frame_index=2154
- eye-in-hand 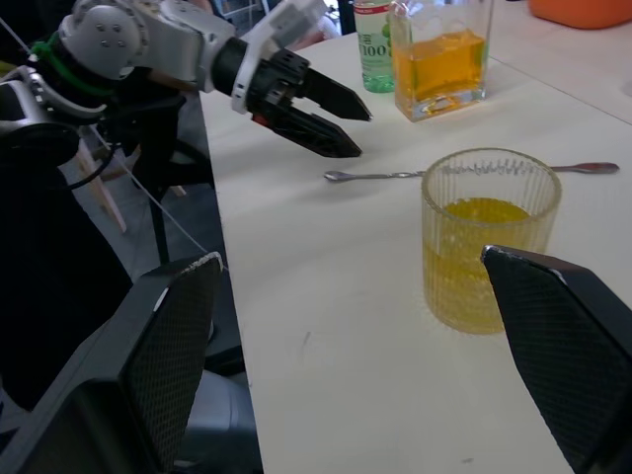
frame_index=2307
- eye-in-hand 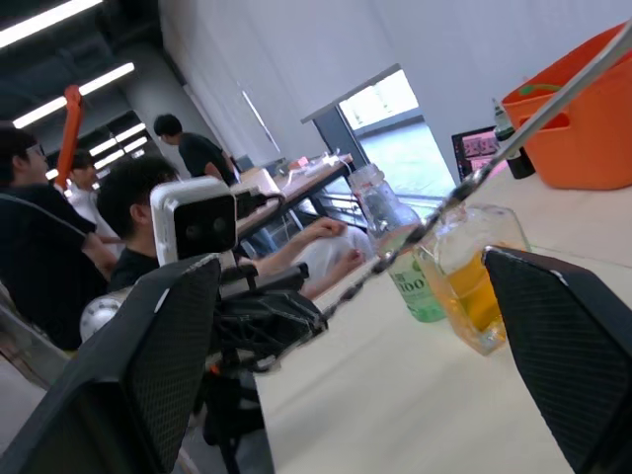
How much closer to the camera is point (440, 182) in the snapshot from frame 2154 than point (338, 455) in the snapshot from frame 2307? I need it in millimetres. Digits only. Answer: 127
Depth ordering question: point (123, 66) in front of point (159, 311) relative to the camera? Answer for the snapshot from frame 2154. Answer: No.
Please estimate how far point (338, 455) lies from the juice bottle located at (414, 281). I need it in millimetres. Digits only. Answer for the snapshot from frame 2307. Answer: 197
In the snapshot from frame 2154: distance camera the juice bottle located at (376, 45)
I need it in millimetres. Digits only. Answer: 468
